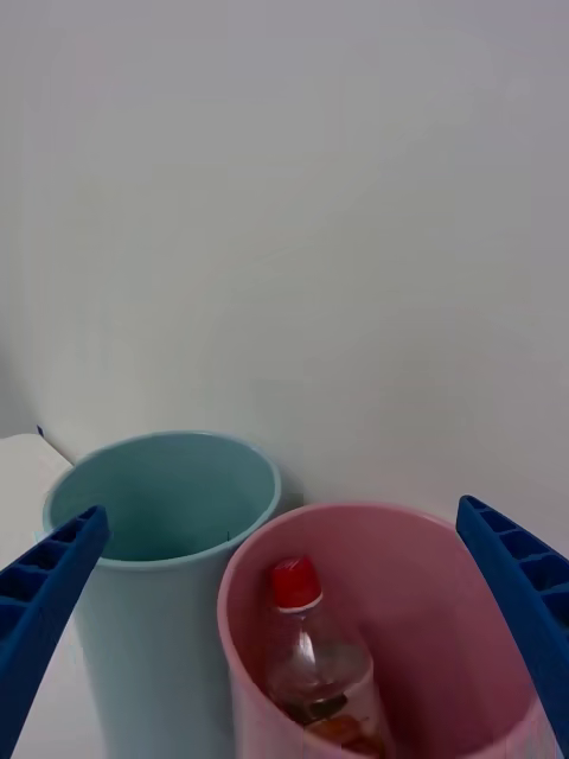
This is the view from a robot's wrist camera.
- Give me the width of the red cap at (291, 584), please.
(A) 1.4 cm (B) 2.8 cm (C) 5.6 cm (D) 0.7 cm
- (B) 2.8 cm
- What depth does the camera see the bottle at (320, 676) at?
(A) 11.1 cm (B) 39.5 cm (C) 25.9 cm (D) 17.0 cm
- (C) 25.9 cm
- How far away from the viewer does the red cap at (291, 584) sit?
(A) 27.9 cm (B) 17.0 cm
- (A) 27.9 cm
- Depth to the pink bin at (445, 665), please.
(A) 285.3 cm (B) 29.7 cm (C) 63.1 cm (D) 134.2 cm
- (B) 29.7 cm
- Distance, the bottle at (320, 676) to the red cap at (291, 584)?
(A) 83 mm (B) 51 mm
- (B) 51 mm
